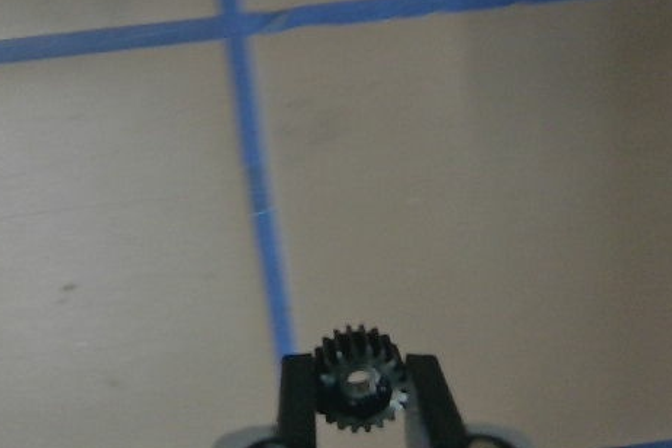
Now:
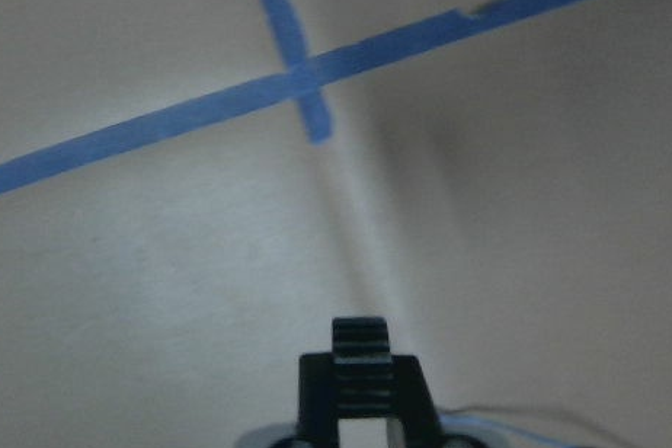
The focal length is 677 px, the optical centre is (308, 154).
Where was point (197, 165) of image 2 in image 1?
out of view
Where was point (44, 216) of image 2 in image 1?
out of view
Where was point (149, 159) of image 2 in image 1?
out of view
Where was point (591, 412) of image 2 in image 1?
out of view
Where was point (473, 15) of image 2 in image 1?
out of view
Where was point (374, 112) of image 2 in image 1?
out of view
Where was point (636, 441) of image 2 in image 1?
out of view
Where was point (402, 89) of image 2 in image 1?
out of view
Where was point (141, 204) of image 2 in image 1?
out of view
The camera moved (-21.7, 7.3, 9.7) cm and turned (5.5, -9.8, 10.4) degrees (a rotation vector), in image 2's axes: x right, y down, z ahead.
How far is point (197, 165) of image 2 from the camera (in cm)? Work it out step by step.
In image 1: out of view, so can't triangulate
Estimated depth: about 23.2 cm
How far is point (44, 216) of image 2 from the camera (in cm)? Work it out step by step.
In image 1: out of view, so can't triangulate
Estimated depth: about 23.9 cm
